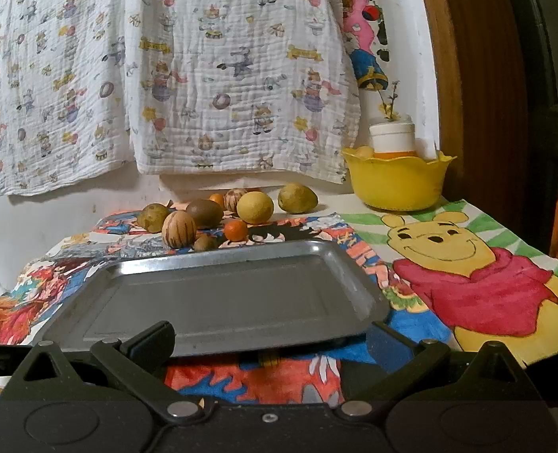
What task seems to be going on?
Possibly picking up or moving the tray

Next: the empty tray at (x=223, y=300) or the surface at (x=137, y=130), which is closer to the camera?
The empty tray at (x=223, y=300).

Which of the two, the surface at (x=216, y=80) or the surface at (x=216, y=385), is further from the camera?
The surface at (x=216, y=80).

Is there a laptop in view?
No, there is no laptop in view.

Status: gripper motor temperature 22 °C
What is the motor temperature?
22 °C

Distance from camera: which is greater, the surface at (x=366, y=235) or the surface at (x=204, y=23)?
The surface at (x=204, y=23).

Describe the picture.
A gripper faces an empty grey tray on a colourful cartoon-print cloth, with round fruit-like objects behind it, a yellow basin to the right, and white patterned cloths hanging at the back.

